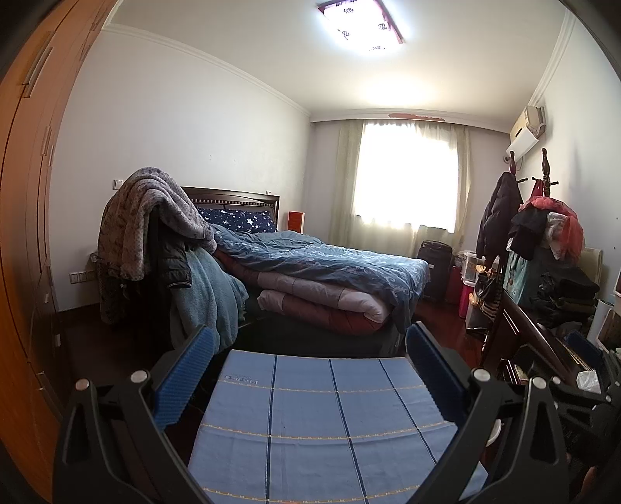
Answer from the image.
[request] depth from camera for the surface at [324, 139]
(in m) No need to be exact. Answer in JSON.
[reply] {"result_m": 3.5}
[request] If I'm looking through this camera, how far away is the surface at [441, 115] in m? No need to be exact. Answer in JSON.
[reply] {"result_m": 2.5}
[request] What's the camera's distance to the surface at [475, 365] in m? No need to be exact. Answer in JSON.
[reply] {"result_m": 1.4}
